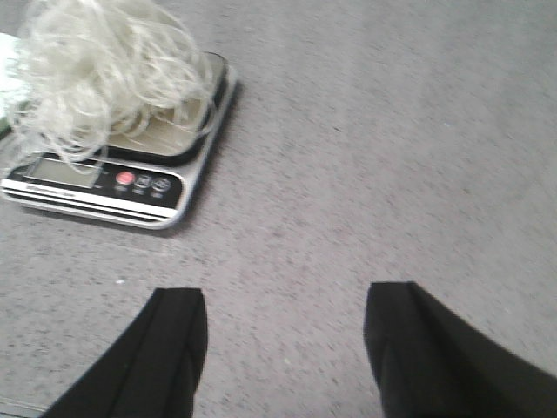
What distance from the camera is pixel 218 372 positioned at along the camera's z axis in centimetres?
27.3

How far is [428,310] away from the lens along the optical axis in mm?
93

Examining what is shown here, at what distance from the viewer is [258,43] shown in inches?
19.58

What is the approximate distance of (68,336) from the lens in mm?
284

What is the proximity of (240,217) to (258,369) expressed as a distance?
0.119m

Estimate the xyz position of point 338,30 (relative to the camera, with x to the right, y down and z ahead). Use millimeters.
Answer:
(75, -201, 517)

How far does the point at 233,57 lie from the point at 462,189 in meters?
0.279

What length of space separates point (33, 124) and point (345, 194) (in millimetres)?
265

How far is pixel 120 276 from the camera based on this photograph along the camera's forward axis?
1.023ft

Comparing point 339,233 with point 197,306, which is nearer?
point 197,306

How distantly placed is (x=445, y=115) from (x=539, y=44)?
19.0 centimetres

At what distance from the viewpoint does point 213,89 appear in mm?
386

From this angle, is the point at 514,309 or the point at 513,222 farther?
the point at 513,222

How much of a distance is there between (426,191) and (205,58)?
23.7 cm

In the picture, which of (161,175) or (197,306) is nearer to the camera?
(197,306)

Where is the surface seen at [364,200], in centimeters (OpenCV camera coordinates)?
(7.4, 0.2, 36.0)

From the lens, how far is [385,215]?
351 millimetres

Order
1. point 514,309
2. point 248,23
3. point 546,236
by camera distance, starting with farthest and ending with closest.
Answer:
point 248,23 → point 546,236 → point 514,309

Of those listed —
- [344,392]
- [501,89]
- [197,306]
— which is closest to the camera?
[197,306]

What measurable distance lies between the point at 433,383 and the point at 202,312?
0.177ft

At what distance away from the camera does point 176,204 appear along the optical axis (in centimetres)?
32.6

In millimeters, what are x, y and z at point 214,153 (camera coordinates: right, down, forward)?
(-56, -41, 388)

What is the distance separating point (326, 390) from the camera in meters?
0.268
